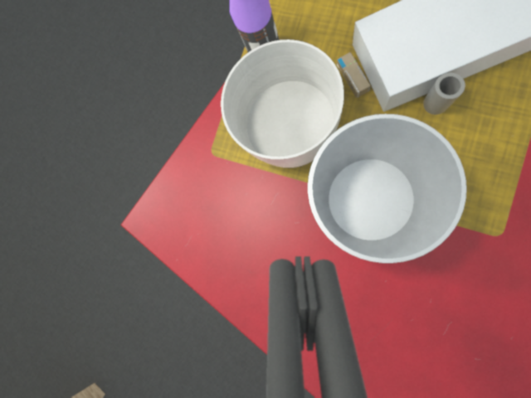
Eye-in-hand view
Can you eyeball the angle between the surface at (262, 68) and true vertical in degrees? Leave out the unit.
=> 5
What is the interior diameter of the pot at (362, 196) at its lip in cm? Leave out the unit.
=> 13.6
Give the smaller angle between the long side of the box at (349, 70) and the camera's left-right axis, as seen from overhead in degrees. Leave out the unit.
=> 64
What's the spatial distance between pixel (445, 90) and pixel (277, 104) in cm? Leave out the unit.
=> 21.2
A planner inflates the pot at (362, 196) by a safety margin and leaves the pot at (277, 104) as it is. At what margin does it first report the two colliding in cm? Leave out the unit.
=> 0.8
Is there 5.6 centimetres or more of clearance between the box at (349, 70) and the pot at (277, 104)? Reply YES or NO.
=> NO
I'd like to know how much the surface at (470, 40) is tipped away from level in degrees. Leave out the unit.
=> 0
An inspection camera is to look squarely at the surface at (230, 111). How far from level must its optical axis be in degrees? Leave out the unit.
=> 3
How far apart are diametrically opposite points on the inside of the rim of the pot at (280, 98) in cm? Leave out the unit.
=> 13.5
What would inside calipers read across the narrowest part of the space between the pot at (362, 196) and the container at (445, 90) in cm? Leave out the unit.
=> 6.5
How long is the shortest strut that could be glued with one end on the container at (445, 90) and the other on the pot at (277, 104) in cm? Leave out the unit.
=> 10.6
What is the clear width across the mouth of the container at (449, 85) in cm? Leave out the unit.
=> 2.2
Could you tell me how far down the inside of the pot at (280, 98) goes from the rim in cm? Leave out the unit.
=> 8.2
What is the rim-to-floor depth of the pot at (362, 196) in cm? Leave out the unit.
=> 11.1
